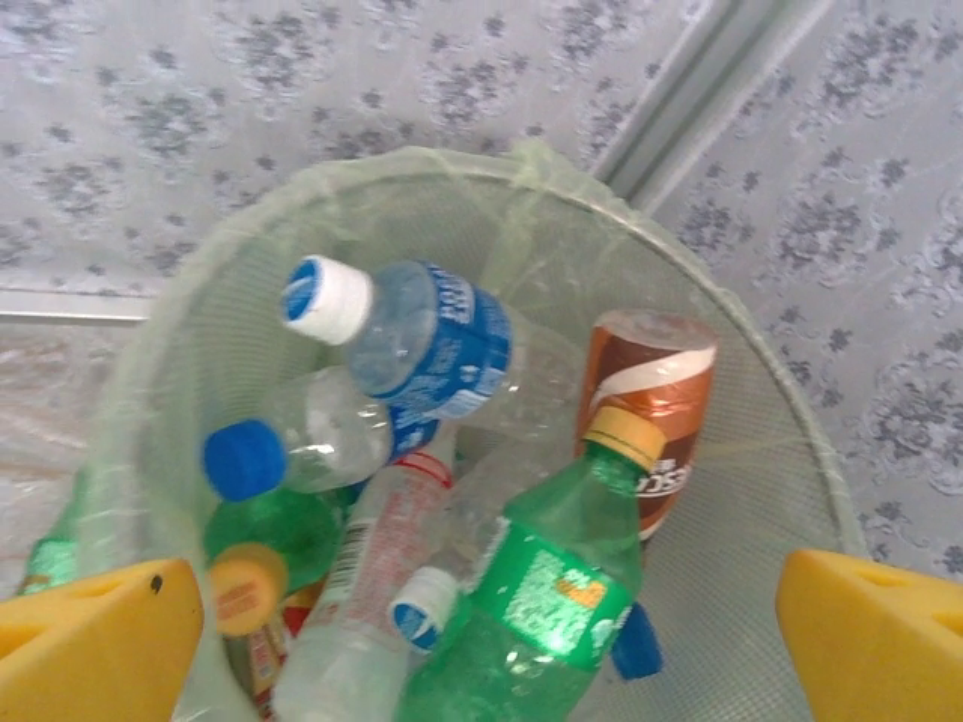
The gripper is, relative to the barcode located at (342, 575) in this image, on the right.
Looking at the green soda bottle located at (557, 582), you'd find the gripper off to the left in this shot.
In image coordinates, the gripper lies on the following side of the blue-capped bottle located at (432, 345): right.
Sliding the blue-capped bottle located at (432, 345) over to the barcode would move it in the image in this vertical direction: down.
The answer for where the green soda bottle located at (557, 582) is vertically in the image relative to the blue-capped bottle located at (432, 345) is down.
